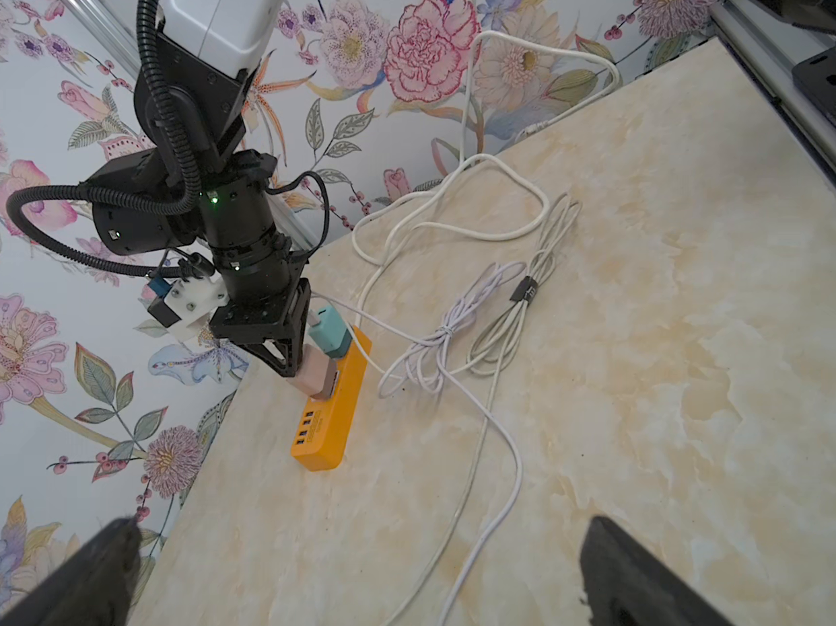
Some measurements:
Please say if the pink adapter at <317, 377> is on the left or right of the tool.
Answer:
Left, as far as I can tell.
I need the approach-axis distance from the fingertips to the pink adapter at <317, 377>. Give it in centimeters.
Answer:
About 33.1cm along the axis.
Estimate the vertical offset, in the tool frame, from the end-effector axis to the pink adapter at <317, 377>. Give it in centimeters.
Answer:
Shift 21.1cm down.
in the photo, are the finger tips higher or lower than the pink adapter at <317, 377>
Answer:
The finger tips are lower in the photo.
